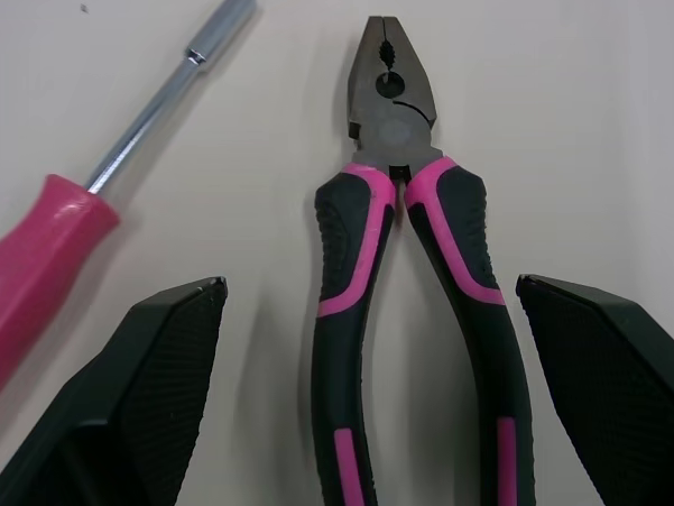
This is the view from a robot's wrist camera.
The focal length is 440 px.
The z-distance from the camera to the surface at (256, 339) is 13 cm.
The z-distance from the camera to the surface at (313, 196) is 14 cm.
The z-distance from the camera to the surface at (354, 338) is 11 cm.
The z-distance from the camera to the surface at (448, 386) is 12 cm.
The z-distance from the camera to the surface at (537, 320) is 10 cm.
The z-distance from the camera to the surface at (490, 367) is 10 cm.
